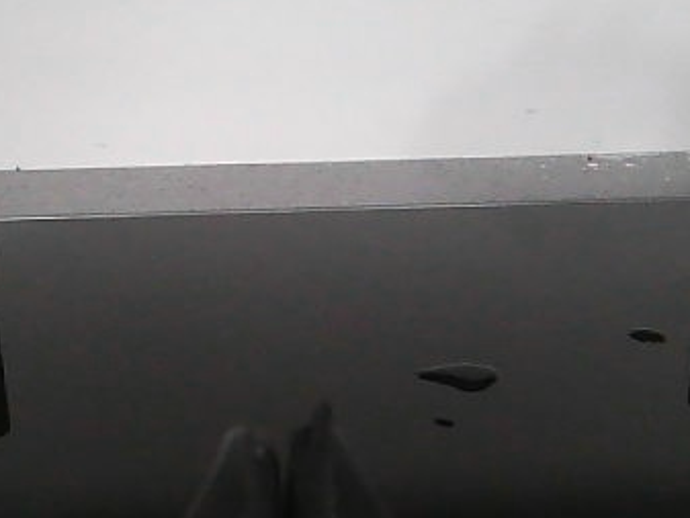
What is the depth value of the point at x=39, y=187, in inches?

~20.5 in

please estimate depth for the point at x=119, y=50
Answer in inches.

~20.8 in

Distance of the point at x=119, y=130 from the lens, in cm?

~54.6 cm

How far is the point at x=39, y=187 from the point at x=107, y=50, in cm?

~8.2 cm

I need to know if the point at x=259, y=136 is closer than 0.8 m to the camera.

yep

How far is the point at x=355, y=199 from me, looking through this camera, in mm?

~503 mm

